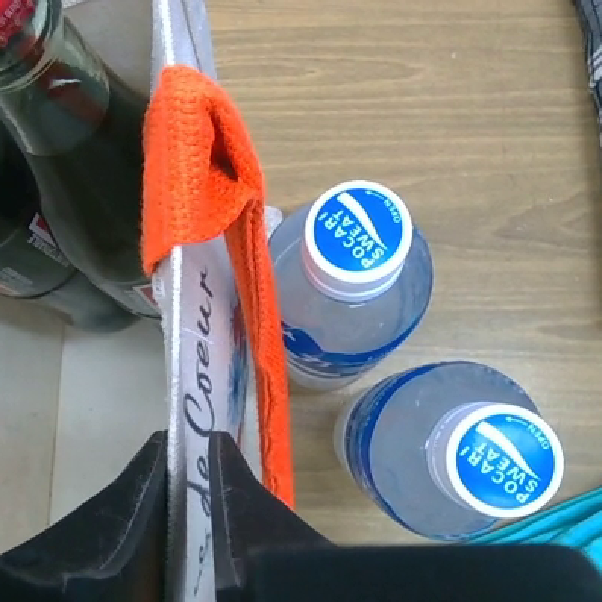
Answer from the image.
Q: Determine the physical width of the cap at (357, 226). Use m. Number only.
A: 0.029
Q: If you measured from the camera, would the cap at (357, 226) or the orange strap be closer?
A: orange strap
